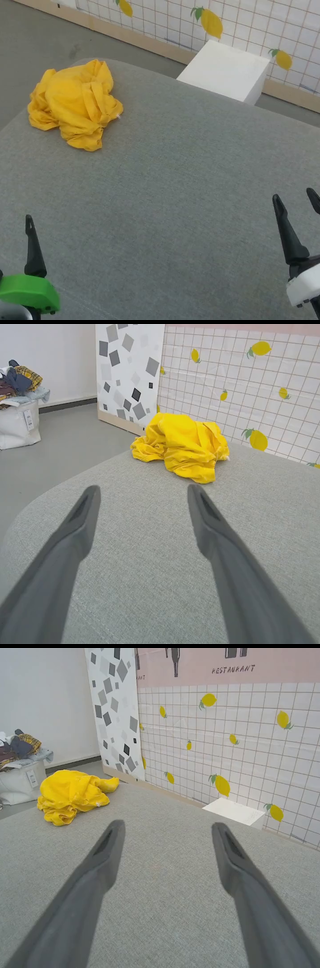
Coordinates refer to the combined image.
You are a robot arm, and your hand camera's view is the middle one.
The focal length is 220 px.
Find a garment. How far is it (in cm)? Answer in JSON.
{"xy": [182, 443], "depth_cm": 37.5}
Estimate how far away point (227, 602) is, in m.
0.065
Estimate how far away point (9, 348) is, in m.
1.407
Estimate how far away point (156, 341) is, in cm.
112.6
